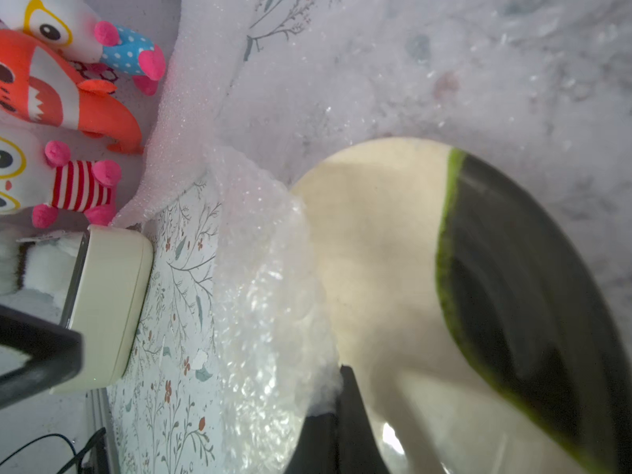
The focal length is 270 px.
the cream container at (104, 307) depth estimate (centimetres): 35.7
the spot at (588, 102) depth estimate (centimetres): 7.2
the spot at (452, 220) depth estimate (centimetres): 9.2
